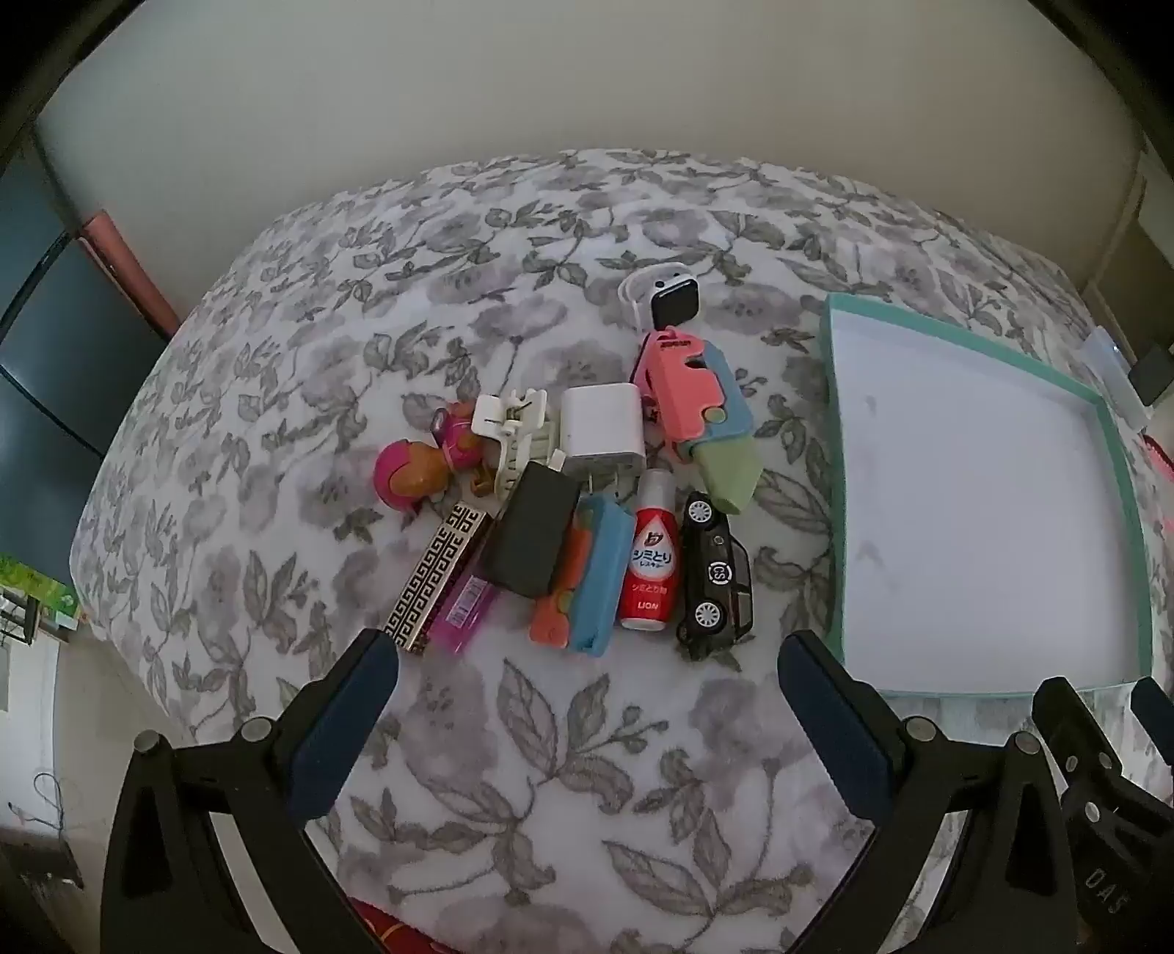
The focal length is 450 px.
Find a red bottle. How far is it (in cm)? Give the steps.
Location: (650, 569)
Edge pixels: (632, 547), (678, 555)
Size in pixels = √((678 − 632)² + (555 − 547)²) = 47 px
Actual size ≈ 2.0 cm
Depth = focal length × actual size ÷ size in pixels = 450 × 2.0 ÷ 47 = 19.1 cm
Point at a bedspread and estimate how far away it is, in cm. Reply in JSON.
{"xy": [573, 770], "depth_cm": 17.2}
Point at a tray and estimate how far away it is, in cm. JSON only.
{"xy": [841, 470], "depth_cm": 18.5}
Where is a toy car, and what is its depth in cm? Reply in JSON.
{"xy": [712, 579], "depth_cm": 17.0}
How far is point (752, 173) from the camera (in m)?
0.35
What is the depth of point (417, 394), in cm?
27.4
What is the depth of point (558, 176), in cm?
38.6
